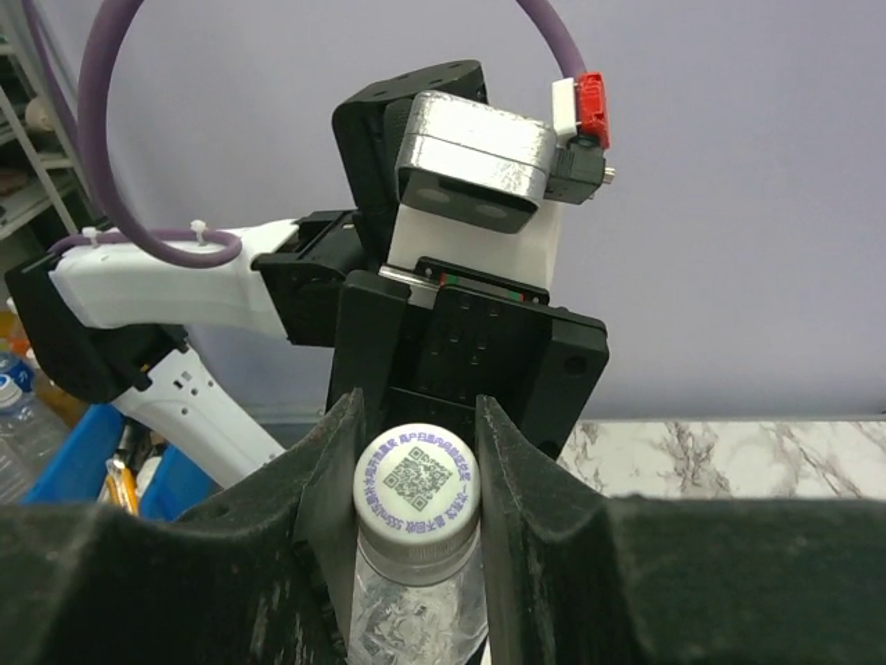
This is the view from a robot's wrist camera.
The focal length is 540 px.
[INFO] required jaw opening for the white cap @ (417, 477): 26 mm
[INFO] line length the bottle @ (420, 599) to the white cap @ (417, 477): 38 mm
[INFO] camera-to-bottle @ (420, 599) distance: 133 mm
